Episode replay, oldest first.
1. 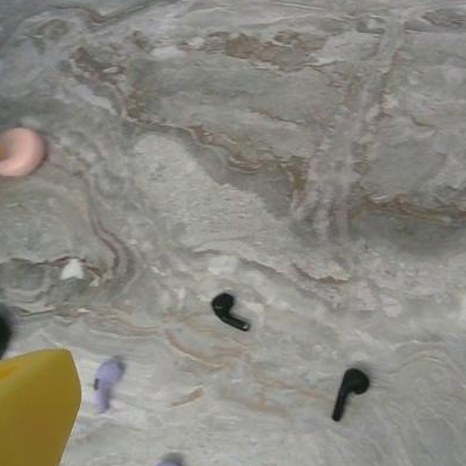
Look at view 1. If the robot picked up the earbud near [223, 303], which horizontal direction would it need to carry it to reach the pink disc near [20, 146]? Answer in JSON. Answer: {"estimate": "left"}
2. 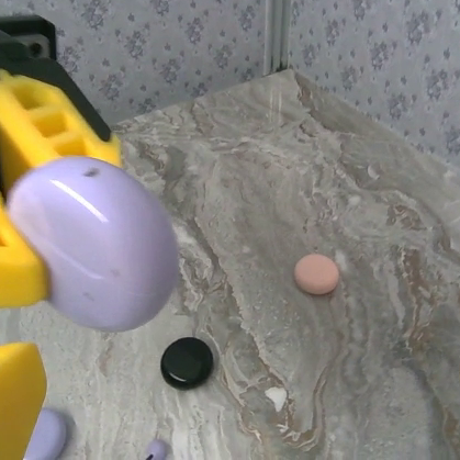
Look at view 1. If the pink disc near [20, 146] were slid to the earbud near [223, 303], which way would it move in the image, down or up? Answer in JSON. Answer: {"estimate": "down"}
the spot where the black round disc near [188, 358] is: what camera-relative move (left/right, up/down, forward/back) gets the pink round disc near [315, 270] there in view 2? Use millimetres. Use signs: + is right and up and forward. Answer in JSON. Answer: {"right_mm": -130, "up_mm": -69, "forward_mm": -76}
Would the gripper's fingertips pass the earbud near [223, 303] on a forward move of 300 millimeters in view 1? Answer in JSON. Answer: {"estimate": true}
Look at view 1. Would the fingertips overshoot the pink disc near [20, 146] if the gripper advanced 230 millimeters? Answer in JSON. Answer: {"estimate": false}
